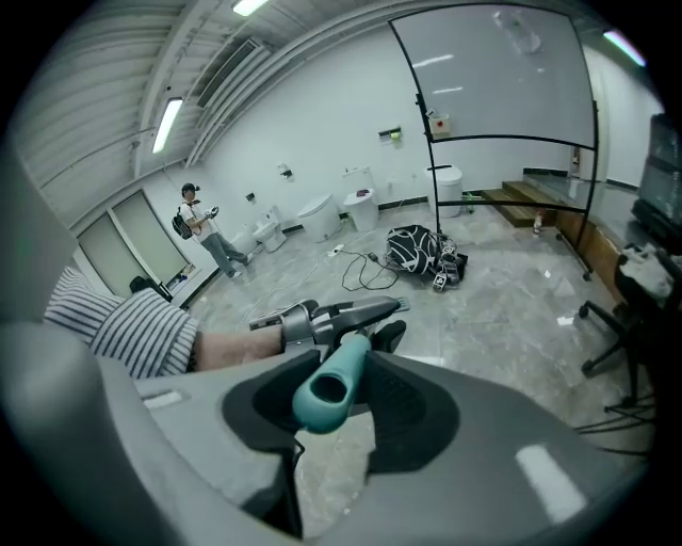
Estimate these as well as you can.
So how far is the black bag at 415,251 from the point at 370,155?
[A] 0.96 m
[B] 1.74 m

[B] 1.74 m

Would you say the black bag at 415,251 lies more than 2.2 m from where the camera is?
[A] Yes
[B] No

[B] No

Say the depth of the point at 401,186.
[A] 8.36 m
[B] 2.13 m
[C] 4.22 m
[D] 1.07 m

[B] 2.13 m

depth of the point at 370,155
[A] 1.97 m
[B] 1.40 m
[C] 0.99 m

[A] 1.97 m

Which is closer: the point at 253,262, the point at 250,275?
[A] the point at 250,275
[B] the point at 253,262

[A] the point at 250,275

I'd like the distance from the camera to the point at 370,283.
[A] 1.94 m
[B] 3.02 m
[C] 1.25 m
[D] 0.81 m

[C] 1.25 m

